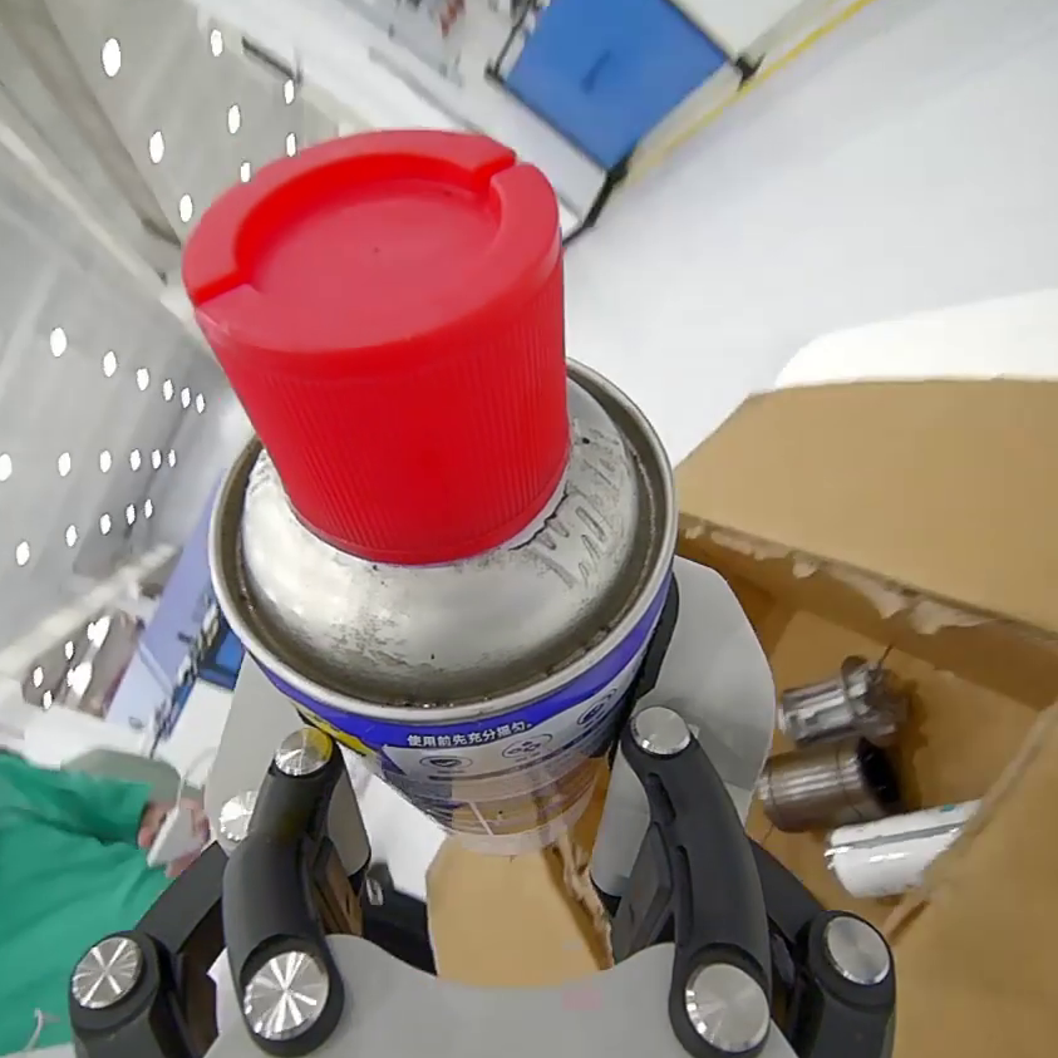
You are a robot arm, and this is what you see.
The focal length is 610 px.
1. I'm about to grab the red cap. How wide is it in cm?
around 2.9 centimetres
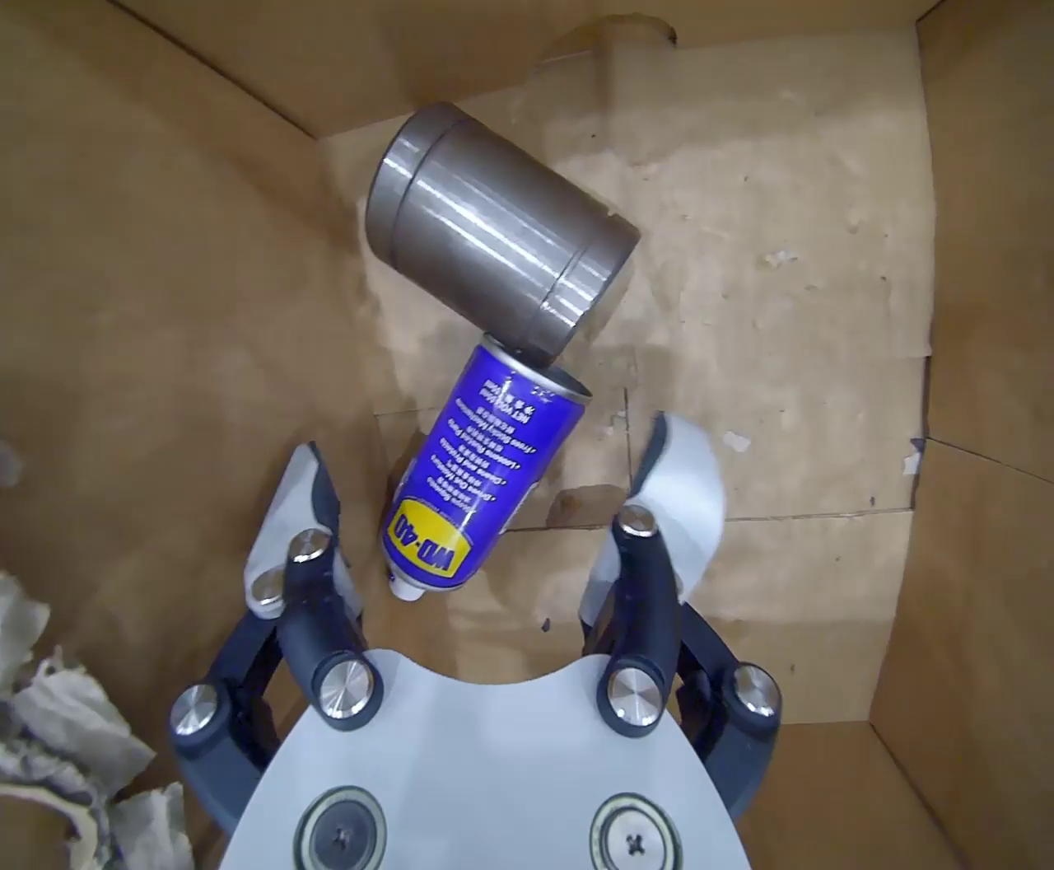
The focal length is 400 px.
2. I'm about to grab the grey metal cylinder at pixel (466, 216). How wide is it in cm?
around 4.7 centimetres
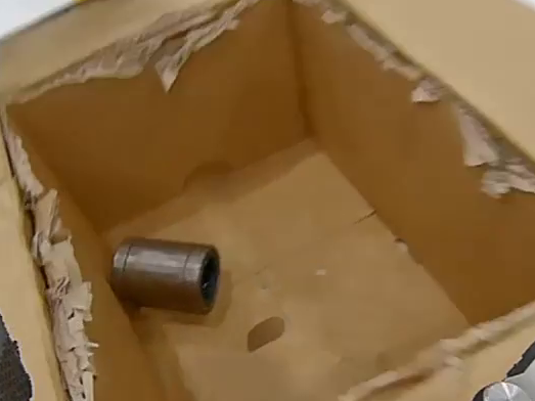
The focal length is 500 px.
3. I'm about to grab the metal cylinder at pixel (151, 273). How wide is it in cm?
around 5.0 centimetres
